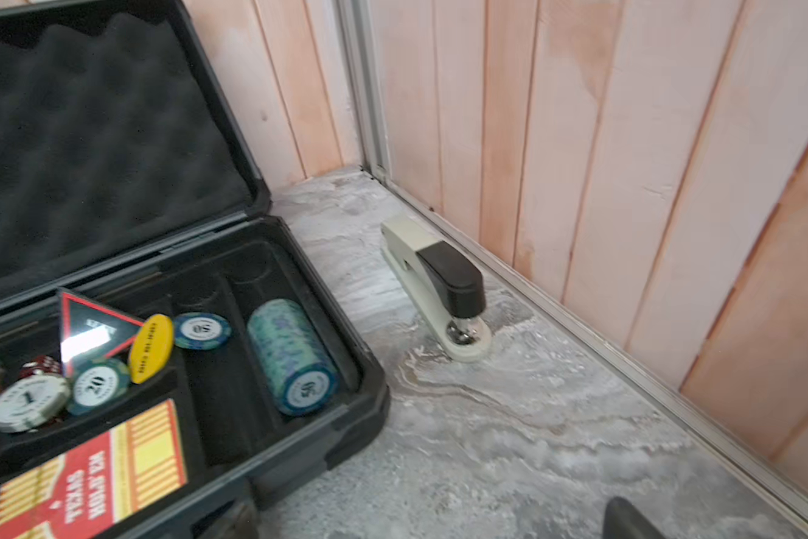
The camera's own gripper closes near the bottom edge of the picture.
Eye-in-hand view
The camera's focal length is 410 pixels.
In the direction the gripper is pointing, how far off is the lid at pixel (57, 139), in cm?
Approximately 30.0 cm.
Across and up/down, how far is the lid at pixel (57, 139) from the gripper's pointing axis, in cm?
Left: 32.4 cm, then up: 4.0 cm.
